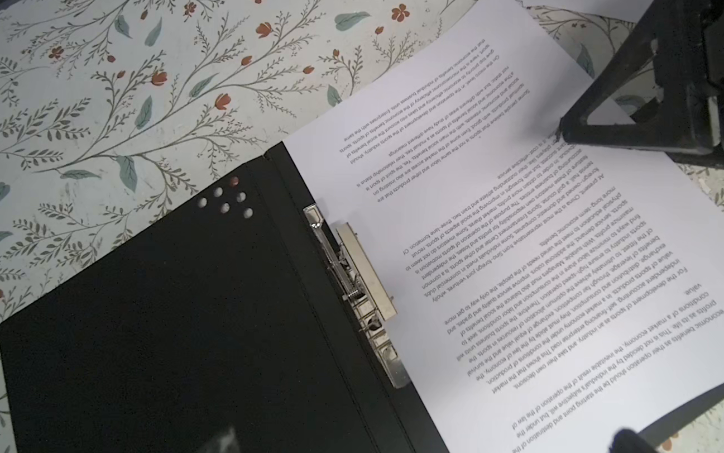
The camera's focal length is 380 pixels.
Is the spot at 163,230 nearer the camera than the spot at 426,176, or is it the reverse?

spot at 426,176

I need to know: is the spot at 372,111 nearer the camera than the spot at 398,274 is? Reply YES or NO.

NO

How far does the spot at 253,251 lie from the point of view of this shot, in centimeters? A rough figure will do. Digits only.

30

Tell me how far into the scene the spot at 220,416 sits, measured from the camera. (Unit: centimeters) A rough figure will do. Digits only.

27

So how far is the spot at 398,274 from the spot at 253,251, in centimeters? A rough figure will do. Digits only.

11

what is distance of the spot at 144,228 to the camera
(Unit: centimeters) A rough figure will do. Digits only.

34

